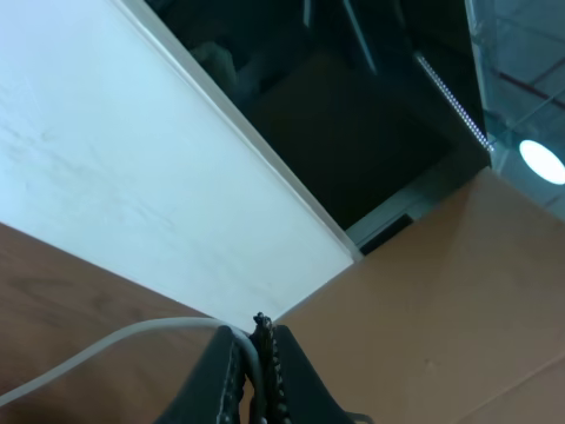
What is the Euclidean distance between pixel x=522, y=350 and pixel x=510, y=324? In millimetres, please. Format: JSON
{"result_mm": 52}
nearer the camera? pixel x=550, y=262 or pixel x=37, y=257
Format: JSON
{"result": "pixel x=37, y=257"}
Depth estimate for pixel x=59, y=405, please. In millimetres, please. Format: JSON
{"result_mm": 444}
